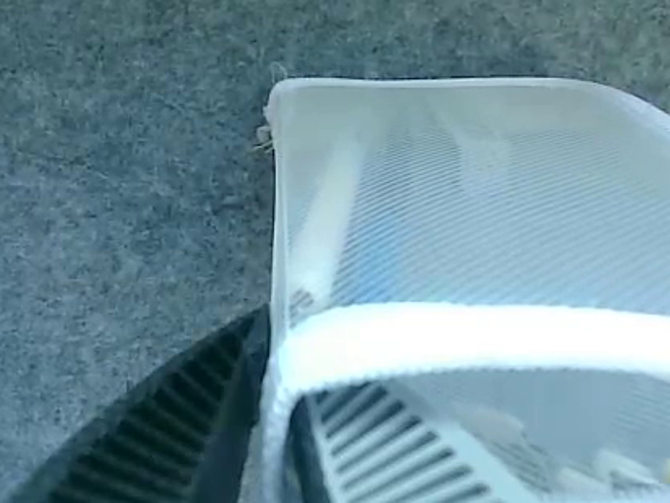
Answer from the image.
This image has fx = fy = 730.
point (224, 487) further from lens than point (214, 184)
no
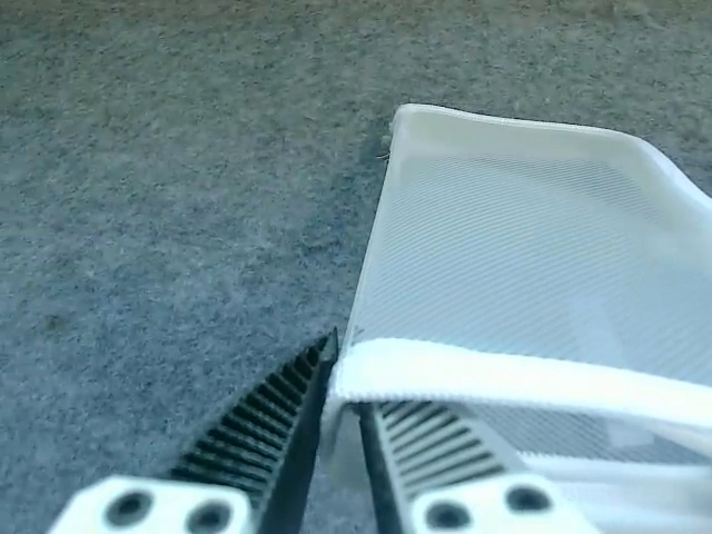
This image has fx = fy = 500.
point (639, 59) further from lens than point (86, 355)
yes
